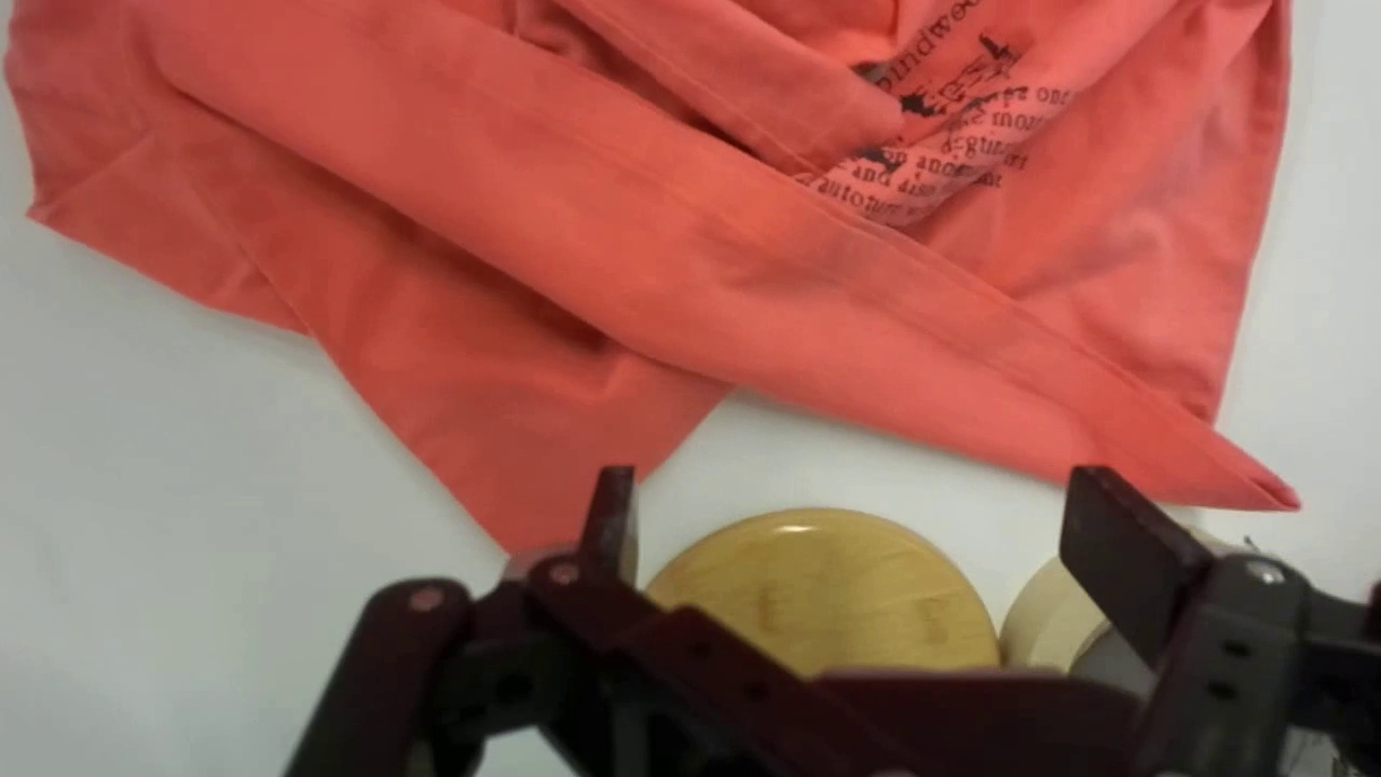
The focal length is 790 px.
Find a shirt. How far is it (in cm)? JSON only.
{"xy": [561, 227], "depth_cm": 24.8}
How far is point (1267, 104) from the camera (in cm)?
27.5
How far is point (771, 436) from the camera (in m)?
0.307
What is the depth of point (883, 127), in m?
0.243
